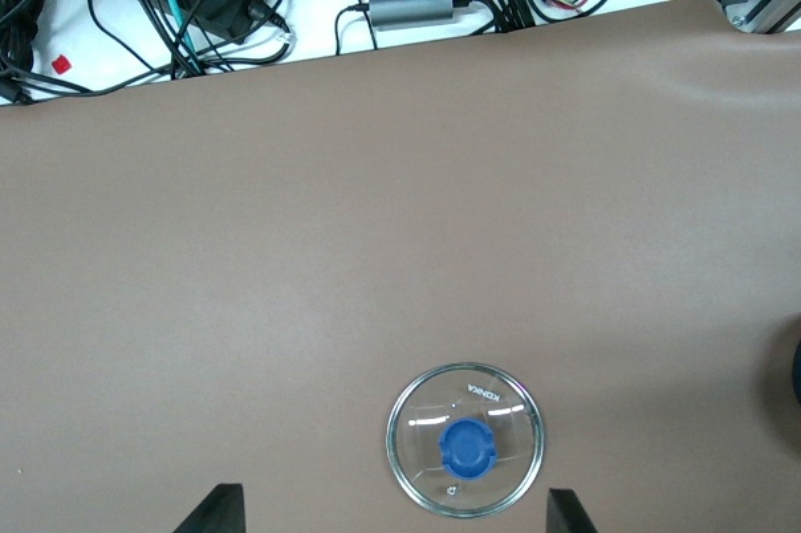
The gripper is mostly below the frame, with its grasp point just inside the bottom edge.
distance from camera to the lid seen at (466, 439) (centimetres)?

52.3

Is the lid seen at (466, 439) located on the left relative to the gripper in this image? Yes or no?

No

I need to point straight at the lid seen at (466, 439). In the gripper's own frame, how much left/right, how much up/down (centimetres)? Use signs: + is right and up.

4.8, -8.6

